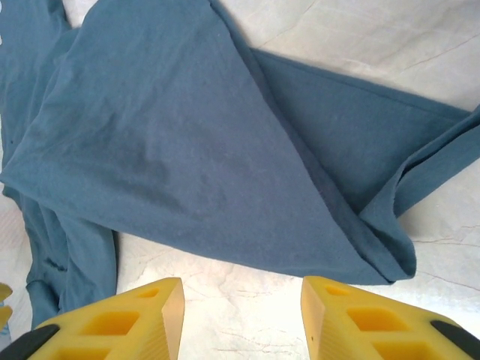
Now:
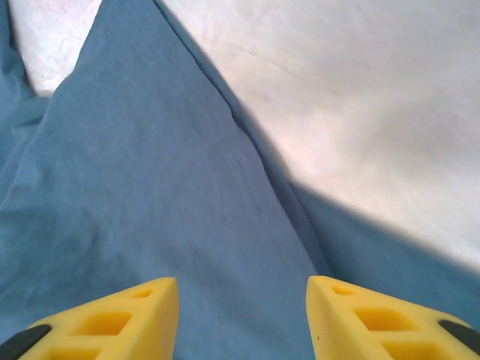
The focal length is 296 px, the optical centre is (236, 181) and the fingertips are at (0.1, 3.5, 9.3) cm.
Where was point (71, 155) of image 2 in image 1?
[97, 59]
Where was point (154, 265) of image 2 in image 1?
[156, 129]
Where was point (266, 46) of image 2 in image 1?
out of view
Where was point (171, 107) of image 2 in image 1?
[170, 11]
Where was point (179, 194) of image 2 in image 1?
[175, 76]
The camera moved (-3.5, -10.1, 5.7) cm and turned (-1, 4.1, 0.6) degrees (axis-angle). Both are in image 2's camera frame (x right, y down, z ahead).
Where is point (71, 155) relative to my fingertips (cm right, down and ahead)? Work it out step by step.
In image 1: (97, 59)
Lens distortion: small
Corrected for the turn = (97, 59) rotated by (1, -4.1, -0.6) degrees = (68, 50)
Disparity in y = 50 - 155 = -105 px
Pixels from centre = 50 - 181 = -131 px
Depth = (focal length × move down - pixels from centre × move ahead) / disparity = (296 × (-10.1) - (-131) × 5.7) / (-105) = (-2989.6 - (-746.7)) / (-105) = -2242.9 / (-105) = 21.4 cm
Right of the camera = (x - centre x) × depth / focal length = (71 - 236) × 21.4 / 296 = -11.9 cm
Down from the camera = (y - centre y) × depth / focal length = (155 - 181) × 21.4 / 296 = -1.9 cm
Offset = (right, down, depth) - fingertips = (-11.9, -1.9, 21.4) - (0.1, 3.5, 9.3) = (-12.0, -5.4, 12.1) cm
Is that point where the fingertips would close? no
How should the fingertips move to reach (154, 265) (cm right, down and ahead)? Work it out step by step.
In image 1: (156, 129)
Lens distortion: small
Corrected for the turn = (156, 129) rotated by (1, -4.1, -0.6) degrees = (132, 123)
Disparity in y = 123 - 265 = -142 px
Pixels from centre = 123 - 181 = -58 px
Depth = (focal length × move down - pixels from centre × move ahead) / disparity = (296 × (-10.1) - (-58) × 5.7) / (-142) = (-2989.6 - (-330.6)) / (-142) = -2659 / (-142) = 18.7 cm
Right of the camera = (x - centre x) × depth / focal length = (154 - 236) × 18.7 / 296 = -5.2 cm
Down from the camera = (y - centre y) × depth / focal length = (265 - 181) × 18.7 / 296 = 5.3 cm
Offset = (right, down, depth) - fingertips = (-5.2, 5.3, 18.7) - (0.1, 3.5, 9.3) = (-5.3, 1.8, 9.4) cm
Is that point where the fingertips would close? no
